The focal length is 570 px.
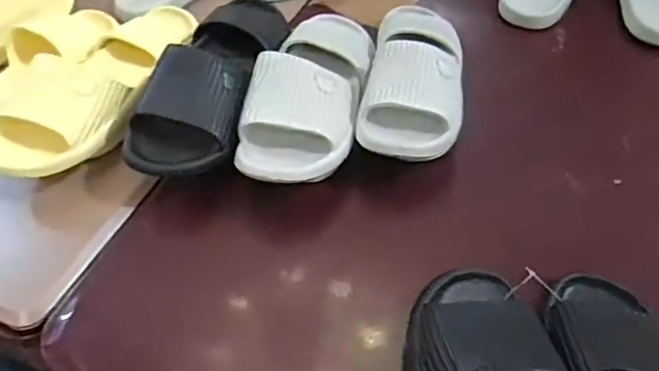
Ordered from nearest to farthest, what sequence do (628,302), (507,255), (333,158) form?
(628,302), (333,158), (507,255)

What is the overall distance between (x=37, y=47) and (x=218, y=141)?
0.929ft

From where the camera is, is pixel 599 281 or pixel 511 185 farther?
pixel 511 185

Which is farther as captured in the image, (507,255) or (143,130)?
(507,255)

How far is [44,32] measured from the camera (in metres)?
0.721

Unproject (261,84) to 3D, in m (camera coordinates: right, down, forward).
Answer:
(-0.070, -0.105, 0.589)

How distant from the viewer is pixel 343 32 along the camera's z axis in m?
0.740

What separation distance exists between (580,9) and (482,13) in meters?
0.202

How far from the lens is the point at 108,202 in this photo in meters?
0.630

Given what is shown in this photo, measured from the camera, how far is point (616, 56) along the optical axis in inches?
32.37

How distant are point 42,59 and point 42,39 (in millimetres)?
86

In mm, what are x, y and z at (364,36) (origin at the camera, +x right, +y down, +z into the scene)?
(45, -195, 741)

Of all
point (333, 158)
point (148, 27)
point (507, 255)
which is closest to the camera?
point (333, 158)

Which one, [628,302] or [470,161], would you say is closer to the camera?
[628,302]

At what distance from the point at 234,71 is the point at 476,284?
0.324 meters

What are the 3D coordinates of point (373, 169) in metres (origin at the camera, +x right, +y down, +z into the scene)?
(0.051, -0.019, 0.652)

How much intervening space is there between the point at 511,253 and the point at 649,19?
393 mm

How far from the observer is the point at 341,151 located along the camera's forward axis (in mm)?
582

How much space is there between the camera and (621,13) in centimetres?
79.2

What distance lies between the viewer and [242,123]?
0.577 m

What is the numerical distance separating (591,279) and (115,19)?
2.184ft

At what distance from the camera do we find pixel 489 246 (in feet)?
2.202

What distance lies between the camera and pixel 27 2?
0.744 m
